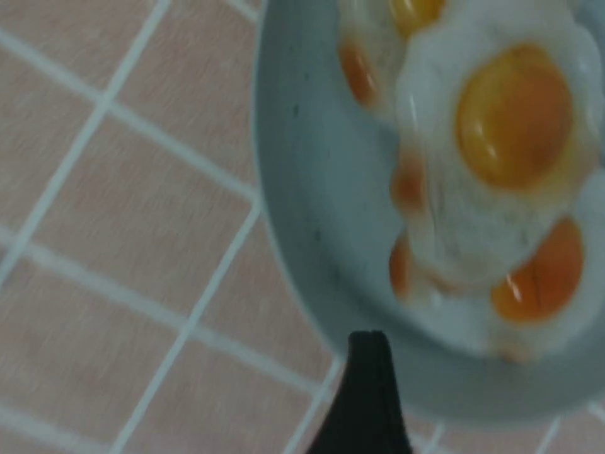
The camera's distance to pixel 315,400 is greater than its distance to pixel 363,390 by 3.9 in.
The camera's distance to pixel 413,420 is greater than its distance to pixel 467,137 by 1.2 in.
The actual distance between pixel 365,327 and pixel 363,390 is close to 3.6 in.
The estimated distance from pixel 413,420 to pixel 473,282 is 2.2 in.
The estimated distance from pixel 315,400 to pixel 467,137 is 3.9 in.
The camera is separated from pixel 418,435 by 8.3 in.
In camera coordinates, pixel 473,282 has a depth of 7.8 in.
